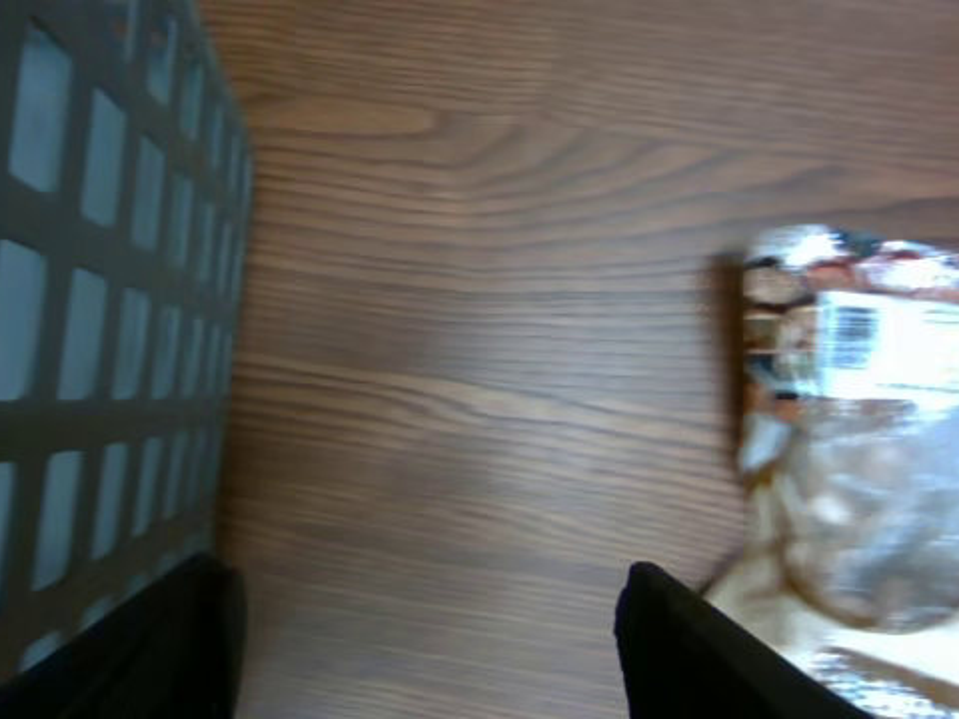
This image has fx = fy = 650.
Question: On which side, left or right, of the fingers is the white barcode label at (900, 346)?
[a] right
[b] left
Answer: [a] right

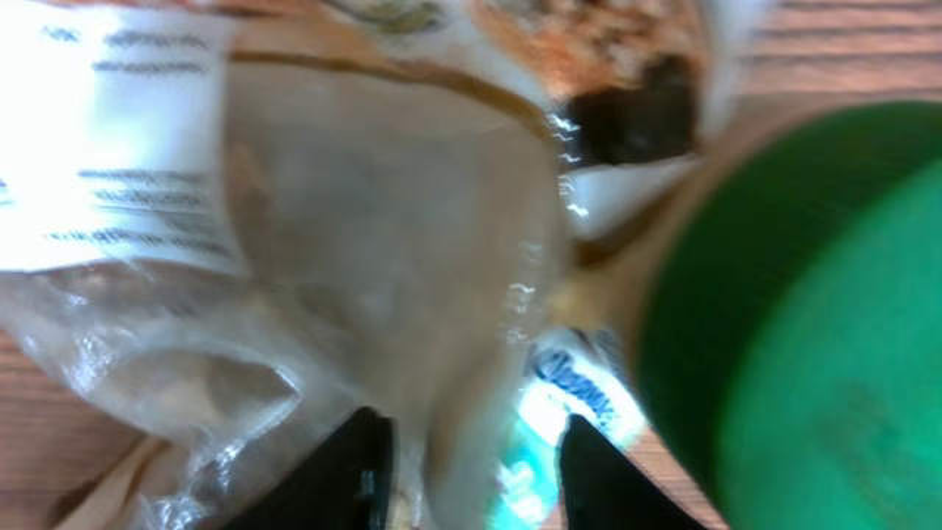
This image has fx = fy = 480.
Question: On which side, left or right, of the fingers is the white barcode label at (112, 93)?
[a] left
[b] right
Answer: [a] left

